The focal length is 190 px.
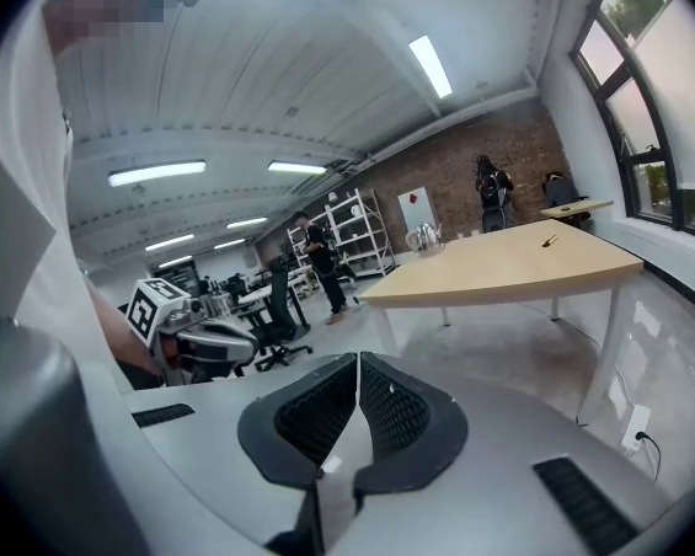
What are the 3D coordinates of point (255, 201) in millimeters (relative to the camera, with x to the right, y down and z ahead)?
(-2354, -1906, 4247)

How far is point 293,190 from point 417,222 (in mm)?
3065

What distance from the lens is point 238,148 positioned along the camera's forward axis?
6.369 feet

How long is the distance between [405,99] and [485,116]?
1554 millimetres

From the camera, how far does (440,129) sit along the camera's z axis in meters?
2.55

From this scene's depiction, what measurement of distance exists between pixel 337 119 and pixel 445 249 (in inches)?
102.55

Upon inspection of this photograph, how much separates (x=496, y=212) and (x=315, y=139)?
9.706 feet

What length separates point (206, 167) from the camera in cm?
226.8

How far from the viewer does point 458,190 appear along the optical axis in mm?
2916

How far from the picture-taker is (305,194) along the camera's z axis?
4598 mm

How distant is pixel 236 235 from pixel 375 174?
4201 millimetres

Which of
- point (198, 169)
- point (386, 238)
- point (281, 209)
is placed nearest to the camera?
point (198, 169)

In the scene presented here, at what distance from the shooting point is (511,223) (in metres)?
1.83

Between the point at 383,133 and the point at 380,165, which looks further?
the point at 380,165

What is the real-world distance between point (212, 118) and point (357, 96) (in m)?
1.81

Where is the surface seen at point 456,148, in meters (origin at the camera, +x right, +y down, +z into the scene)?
(1.983, -2.358, 2.618)

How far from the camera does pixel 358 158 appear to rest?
11.534 ft

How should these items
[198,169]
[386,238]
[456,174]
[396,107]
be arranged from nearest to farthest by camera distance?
[198,169] → [396,107] → [456,174] → [386,238]

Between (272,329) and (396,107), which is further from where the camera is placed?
(396,107)

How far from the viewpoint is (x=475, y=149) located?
242.8 centimetres

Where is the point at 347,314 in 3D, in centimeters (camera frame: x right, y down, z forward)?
(-0.1, 52.2, 266.0)

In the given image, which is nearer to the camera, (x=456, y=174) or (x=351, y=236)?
(x=456, y=174)

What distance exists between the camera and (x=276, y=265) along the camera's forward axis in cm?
179.1
